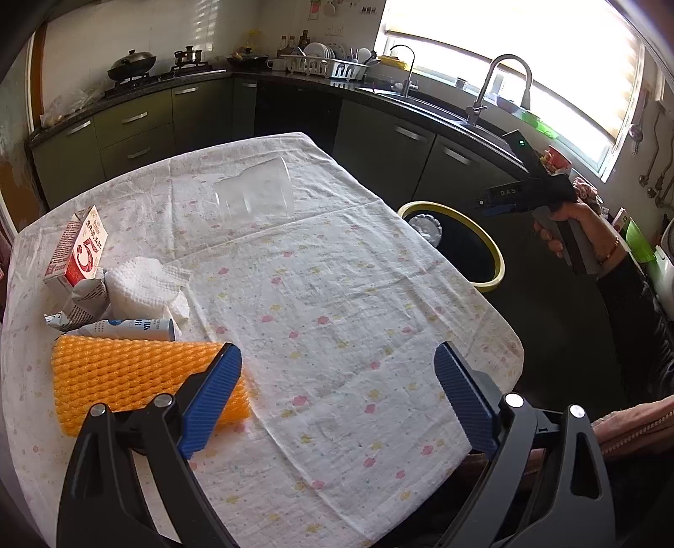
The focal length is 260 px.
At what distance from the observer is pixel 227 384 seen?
0.311 feet

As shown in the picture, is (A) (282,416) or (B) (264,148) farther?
(B) (264,148)

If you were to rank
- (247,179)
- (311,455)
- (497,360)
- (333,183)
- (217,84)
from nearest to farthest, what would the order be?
(311,455) < (497,360) < (247,179) < (333,183) < (217,84)

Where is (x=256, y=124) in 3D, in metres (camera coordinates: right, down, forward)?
(-0.429, -0.843, 1.205)

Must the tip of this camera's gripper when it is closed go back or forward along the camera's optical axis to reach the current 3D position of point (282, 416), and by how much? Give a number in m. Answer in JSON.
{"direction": "forward", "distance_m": 0.033}

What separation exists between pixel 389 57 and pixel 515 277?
128.0cm

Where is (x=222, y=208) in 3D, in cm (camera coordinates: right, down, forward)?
(-14.4, -8.9, 30.3)

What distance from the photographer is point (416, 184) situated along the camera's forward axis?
824 millimetres

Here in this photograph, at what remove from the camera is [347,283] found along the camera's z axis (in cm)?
25.7

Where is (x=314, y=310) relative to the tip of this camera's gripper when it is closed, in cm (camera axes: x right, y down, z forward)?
(-1.8, -0.6, 9.9)

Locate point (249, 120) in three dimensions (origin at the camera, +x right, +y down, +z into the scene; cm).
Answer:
(-48.8, -89.9, 122.9)

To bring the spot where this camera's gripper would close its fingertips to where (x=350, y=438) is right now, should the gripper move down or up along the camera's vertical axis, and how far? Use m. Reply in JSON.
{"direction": "down", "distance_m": 0.080}

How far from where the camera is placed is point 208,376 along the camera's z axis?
82 mm

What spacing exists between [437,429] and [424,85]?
1456 millimetres

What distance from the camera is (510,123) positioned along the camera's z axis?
846 millimetres

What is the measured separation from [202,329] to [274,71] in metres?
1.590

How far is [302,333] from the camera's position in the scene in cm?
21.3

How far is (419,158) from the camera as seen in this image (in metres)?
0.764

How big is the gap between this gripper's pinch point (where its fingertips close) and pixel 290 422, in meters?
0.080

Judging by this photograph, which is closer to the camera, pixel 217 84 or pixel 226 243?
pixel 226 243

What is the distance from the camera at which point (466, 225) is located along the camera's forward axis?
500mm

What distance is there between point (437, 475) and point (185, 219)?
0.370 m

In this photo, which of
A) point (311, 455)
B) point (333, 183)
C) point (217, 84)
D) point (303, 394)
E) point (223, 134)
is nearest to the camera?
point (311, 455)

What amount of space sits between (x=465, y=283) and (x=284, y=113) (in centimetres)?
115.4

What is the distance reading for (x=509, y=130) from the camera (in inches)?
34.28

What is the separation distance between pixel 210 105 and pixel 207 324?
1.533 metres
